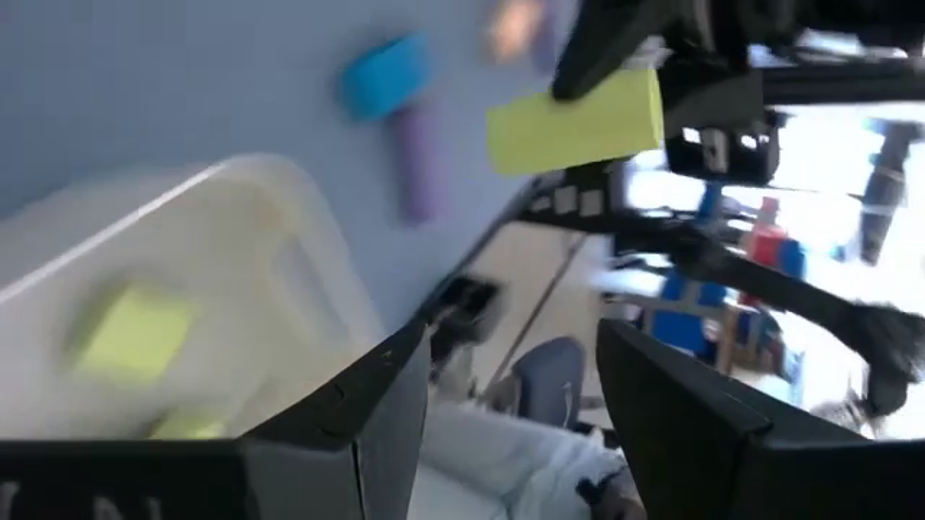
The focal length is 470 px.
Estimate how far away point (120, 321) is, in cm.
16.5
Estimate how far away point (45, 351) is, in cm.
16.1
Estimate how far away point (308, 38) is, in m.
0.230
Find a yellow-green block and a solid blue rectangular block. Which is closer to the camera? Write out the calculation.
Yellow-green block: at (136, 337), depth ≈ 17.0 cm
Solid blue rectangular block: at (386, 77), depth ≈ 26.0 cm
Depths: 17.0 < 26.0
Closer: yellow-green block
